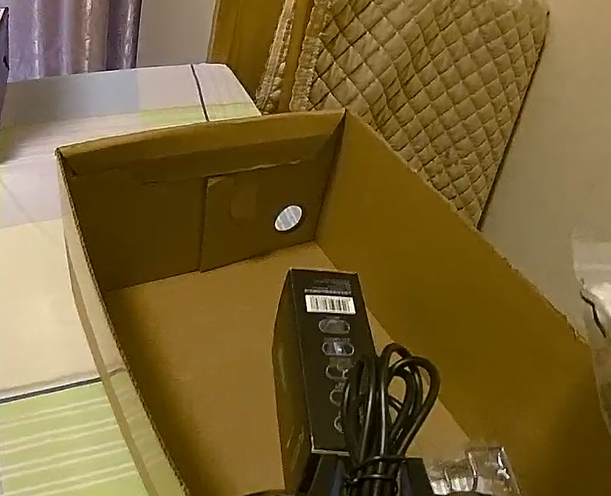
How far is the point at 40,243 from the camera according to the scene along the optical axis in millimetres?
448

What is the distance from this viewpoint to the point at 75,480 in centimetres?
30.8

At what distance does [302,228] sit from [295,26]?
355 mm

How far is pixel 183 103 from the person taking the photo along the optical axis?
0.66 meters

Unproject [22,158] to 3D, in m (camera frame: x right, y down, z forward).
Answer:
(-0.283, -0.096, 0.530)

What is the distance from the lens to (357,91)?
770mm

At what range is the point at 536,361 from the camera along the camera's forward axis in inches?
12.12

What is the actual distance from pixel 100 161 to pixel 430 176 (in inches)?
25.94

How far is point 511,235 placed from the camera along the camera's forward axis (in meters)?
0.96

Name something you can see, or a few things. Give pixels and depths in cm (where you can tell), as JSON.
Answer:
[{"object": "open cardboard box", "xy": [431, 241], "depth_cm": 37.2}, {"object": "coiled black cable", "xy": [385, 412]}, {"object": "black carton", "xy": [322, 350], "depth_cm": 31.0}, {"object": "small clear packet", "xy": [470, 462]}]

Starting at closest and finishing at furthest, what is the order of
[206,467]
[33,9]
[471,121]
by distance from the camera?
[206,467] < [471,121] < [33,9]

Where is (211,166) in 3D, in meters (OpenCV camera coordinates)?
(-0.064, -0.056, 0.392)

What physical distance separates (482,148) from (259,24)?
41.5cm

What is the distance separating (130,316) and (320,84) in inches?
18.01

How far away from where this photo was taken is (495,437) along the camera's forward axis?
0.35 metres

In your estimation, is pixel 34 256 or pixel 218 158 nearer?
pixel 218 158

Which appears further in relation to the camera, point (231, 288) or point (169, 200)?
point (231, 288)

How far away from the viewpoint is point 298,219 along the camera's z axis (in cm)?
47.8
